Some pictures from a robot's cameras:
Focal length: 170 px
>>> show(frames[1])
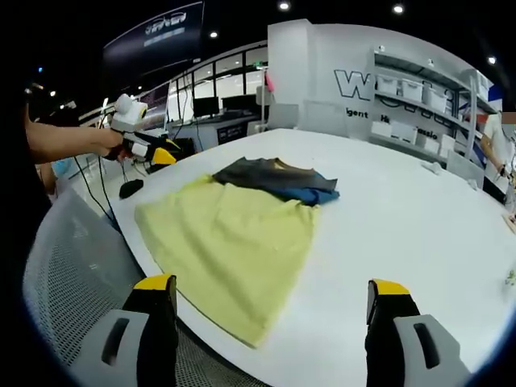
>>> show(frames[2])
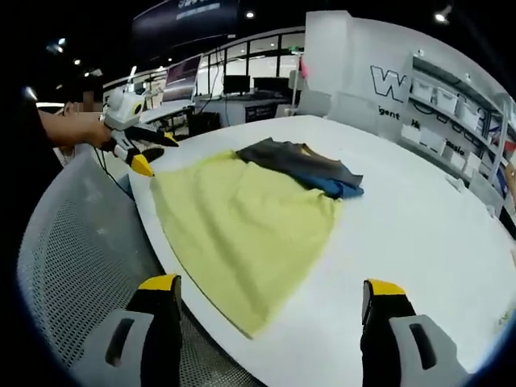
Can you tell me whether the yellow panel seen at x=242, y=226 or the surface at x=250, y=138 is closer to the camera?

the yellow panel seen at x=242, y=226

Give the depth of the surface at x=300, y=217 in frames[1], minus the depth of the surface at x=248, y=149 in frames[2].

-14.1 cm

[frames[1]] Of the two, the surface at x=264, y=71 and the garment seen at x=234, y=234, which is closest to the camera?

the garment seen at x=234, y=234

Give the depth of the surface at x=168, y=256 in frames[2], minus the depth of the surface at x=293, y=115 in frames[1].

-206.4 cm

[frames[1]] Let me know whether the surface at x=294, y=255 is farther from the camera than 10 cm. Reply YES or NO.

YES

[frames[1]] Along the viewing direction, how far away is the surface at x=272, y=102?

about 239.6 cm

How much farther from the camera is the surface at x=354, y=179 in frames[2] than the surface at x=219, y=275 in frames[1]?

13.2 cm

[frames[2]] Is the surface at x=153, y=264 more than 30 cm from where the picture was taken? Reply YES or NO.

NO

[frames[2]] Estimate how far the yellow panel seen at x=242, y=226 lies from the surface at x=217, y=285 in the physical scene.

about 9.3 cm

